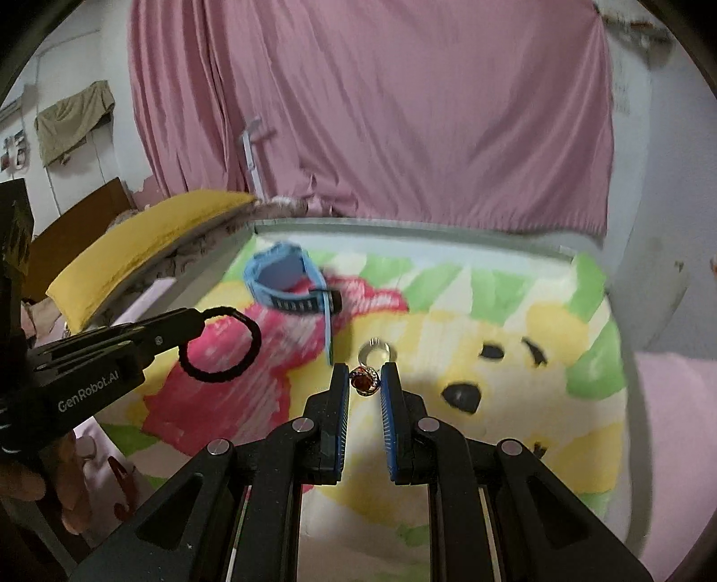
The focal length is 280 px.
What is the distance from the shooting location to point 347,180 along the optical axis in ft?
3.61

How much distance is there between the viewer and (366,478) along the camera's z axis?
0.11m

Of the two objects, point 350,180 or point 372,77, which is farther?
point 350,180

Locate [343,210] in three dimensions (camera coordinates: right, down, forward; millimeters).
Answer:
(-73, -396, 1143)

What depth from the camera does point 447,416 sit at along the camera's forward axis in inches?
5.16

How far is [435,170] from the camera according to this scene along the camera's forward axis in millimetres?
944

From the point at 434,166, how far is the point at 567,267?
2.947ft

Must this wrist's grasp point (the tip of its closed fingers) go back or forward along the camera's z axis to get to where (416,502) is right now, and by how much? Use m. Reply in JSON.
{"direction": "back", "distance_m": 0.031}

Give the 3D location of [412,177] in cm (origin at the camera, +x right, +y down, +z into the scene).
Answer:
(20.5, -49.5, 99.5)

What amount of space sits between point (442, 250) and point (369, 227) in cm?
7.0

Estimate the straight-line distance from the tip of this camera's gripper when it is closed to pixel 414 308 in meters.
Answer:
0.09

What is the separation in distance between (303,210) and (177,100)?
114.3cm

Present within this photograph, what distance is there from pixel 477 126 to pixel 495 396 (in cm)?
98.2

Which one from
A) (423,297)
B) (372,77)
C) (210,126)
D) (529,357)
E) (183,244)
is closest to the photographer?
(529,357)

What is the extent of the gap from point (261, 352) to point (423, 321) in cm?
11.4

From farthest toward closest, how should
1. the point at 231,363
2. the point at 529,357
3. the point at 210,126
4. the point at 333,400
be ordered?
the point at 210,126 > the point at 231,363 > the point at 529,357 > the point at 333,400

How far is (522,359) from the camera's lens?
0.492 feet

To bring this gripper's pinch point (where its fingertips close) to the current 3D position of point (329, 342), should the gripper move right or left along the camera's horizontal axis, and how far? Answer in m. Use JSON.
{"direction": "left", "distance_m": 0.021}

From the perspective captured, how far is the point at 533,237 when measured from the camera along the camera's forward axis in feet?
3.16

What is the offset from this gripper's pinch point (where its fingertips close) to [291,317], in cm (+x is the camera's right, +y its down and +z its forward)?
(-5.3, -2.5, 7.6)

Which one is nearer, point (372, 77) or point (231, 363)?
point (231, 363)

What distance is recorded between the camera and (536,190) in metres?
0.81

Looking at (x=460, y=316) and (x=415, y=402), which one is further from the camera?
(x=460, y=316)

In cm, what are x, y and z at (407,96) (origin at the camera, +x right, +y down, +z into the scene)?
(17.0, -74.6, 78.0)

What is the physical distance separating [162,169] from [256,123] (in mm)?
911

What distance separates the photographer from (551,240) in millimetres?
933

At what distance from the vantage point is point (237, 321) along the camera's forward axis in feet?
0.69
